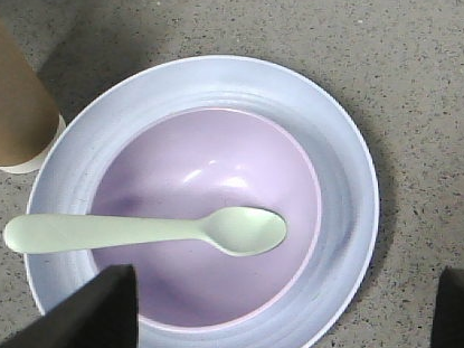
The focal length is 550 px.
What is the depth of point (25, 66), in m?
0.352
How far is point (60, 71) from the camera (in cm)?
43.8
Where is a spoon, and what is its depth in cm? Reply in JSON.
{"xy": [239, 231], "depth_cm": 34.1}
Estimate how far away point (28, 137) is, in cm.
36.6
